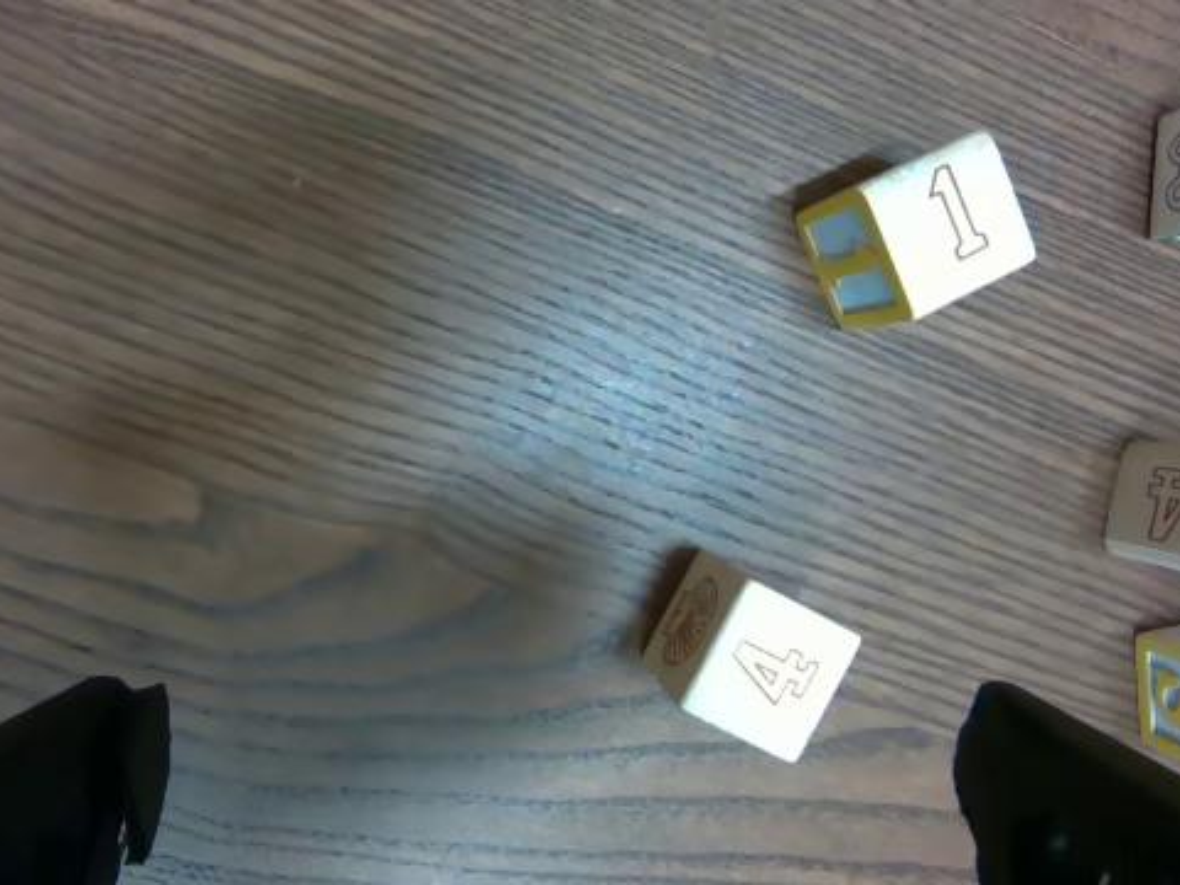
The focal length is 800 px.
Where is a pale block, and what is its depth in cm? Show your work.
Pixel: (751, 655)
Endpoints: (666, 615), (829, 702)
Size in the image = sqrt((829 - 666)^2 + (702 - 615)^2) = 185 px
True size ≈ 3.8 cm
Distance = focal length * true size / size in the image = 800 * 3.8 / 185 = 16.4 cm
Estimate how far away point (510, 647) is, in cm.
18.6
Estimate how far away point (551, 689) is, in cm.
18.8
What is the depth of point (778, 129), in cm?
18.7
